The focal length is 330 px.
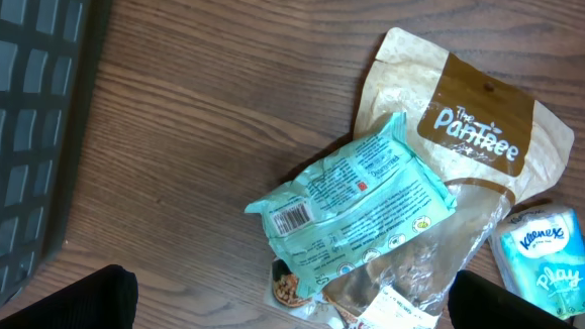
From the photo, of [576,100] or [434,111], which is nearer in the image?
[434,111]

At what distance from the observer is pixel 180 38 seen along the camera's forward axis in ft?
0.846

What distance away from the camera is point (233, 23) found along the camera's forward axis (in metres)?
0.252

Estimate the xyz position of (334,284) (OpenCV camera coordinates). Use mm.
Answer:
(30, 85, 231)

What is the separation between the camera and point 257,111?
25.9 cm

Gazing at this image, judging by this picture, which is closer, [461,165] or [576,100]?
[461,165]

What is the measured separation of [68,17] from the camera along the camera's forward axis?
0.676 ft

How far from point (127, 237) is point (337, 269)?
7.41 inches

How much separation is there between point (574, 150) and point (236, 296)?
28.6cm

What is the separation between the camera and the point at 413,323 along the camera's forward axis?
221mm

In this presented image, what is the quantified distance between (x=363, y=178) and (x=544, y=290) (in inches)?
5.93

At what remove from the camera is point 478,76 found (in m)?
0.224

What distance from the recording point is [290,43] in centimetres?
25.0

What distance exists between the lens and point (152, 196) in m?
0.278

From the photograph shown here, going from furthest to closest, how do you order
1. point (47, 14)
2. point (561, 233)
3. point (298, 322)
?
point (298, 322) > point (561, 233) > point (47, 14)

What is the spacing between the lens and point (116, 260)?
29.0 cm

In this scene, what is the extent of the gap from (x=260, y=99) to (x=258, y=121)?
1.7 cm

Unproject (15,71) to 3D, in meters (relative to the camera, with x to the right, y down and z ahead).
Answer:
(-0.152, -0.051, 0.178)

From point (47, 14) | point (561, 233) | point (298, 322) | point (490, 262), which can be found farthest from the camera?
point (298, 322)

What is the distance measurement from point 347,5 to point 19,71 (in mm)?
212

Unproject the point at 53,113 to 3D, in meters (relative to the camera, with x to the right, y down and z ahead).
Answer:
(-0.162, -0.035, 0.219)

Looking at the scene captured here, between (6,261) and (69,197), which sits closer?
(6,261)
